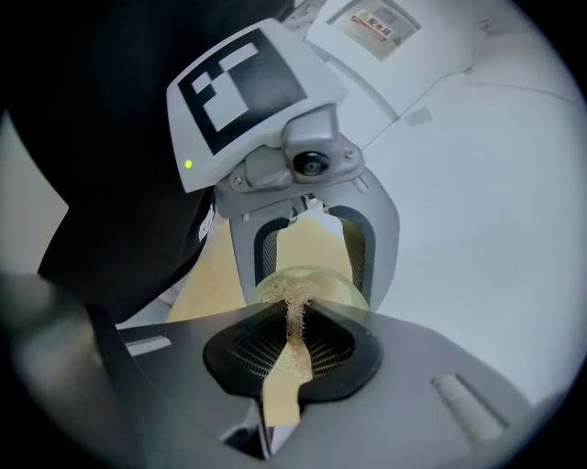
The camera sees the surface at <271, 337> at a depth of 6.5 cm.
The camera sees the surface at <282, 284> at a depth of 8.7 cm.
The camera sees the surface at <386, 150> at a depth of 78.0 cm.
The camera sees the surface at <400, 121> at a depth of 69.8 cm.
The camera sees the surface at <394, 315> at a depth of 40.4 cm.
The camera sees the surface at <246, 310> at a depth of 6.3 cm.
